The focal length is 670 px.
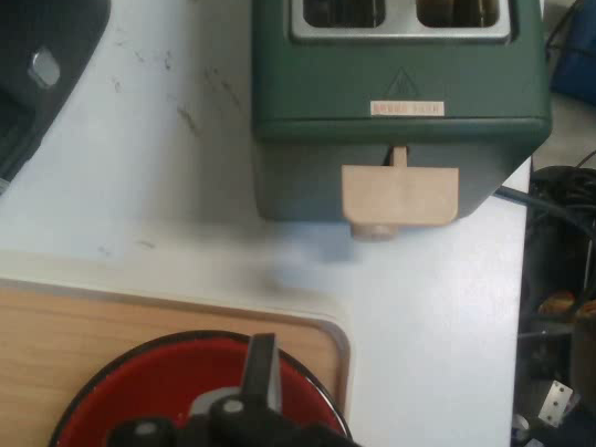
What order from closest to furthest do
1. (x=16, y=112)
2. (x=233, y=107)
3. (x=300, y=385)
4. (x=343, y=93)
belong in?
(x=343, y=93) → (x=300, y=385) → (x=16, y=112) → (x=233, y=107)

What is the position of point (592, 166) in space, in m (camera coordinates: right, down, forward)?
(0.456, -0.088, 1.045)

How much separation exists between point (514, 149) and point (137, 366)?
208 mm

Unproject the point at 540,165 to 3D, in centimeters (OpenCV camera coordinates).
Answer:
(37.6, -9.0, 104.6)

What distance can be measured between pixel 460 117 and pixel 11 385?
29.7 centimetres

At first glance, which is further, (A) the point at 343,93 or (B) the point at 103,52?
(B) the point at 103,52

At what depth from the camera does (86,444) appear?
0.33m

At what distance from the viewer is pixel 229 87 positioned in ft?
1.45

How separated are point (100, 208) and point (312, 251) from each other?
0.445 ft

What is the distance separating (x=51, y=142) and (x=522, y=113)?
293 mm

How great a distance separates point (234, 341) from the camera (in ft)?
1.11

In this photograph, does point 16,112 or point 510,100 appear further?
point 16,112

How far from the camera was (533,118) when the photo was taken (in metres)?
0.28

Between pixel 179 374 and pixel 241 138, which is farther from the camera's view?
pixel 241 138

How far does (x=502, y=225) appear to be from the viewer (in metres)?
0.43

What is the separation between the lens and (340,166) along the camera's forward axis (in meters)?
0.31

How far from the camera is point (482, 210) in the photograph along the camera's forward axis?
0.43 metres

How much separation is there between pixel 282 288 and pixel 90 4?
211mm

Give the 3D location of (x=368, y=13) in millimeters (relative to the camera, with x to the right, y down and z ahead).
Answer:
(33, -98, 316)

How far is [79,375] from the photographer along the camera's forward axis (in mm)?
397

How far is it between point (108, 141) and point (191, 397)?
0.18 metres

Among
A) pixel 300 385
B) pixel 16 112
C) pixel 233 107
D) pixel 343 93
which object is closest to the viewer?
pixel 343 93

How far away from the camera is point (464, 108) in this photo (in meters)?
0.27
